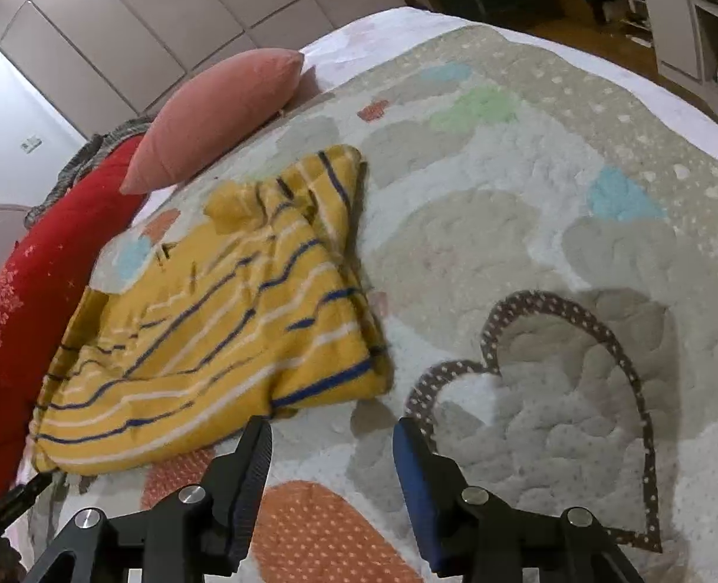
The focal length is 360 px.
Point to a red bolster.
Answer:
[1,326]

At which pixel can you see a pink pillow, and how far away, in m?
(214, 113), 0.541 m

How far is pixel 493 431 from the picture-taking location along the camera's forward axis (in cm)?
13.4

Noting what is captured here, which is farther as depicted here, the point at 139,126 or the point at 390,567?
the point at 139,126

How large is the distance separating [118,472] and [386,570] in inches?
9.58

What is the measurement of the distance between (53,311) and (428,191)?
2.268ft

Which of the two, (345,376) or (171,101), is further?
(171,101)

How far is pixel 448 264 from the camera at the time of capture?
0.658 ft

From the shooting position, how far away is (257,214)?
27.8cm

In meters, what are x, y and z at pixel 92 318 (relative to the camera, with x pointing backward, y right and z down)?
(-0.350, -0.318, 0.024)

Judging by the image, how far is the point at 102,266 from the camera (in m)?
0.601

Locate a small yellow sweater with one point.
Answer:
(218, 326)

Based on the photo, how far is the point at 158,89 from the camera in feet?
5.673

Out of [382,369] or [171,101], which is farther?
[171,101]

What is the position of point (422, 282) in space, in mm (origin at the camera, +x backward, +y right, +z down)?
(-202, 36, -5)

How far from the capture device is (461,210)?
8.76 inches

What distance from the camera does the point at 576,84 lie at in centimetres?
24.8

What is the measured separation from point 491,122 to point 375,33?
720mm

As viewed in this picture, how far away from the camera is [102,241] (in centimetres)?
66.7

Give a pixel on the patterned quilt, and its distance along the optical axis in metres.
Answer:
[543, 231], 0.182 metres

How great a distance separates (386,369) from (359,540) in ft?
0.277
